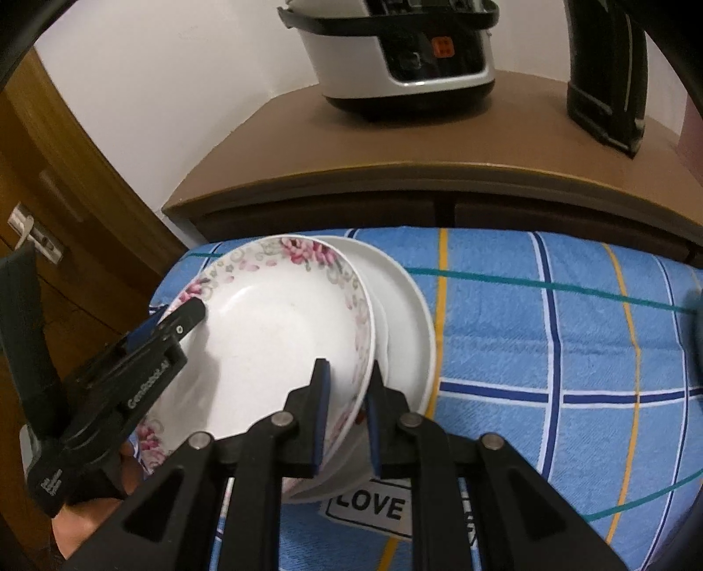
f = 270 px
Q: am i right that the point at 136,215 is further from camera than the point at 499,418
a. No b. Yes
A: b
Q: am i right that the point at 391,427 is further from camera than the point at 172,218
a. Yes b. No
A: b
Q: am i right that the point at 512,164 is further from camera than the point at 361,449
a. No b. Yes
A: b
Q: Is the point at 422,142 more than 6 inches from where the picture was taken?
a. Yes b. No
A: a
